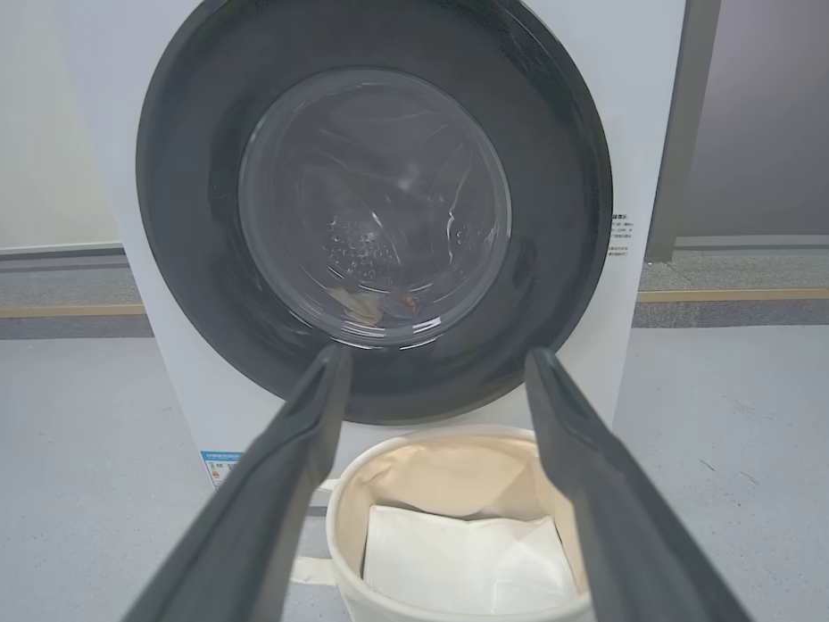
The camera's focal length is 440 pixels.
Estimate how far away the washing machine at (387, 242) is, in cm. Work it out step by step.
True size ≈ 59.7 cm
Edges: (123, 242), (645, 242)
Size in pixels = 645 - 123 = 522 px
Depth = focal length · true size / size in pixels = 440 · 59.7 / 522 = 50.3 cm
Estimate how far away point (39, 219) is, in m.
1.46
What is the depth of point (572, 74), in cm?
38.3
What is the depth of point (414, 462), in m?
0.58
